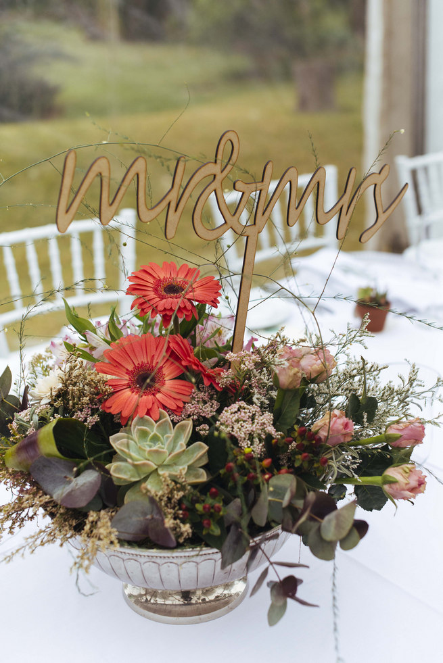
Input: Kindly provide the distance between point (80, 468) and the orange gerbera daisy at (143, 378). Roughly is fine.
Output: 111 mm
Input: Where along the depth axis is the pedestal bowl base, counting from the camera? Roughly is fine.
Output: 968 mm
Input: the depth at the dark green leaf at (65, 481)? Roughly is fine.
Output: 872 mm
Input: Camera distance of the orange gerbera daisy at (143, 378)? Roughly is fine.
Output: 927 mm
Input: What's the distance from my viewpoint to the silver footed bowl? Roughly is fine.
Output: 886 mm
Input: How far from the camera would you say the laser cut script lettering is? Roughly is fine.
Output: 926 mm
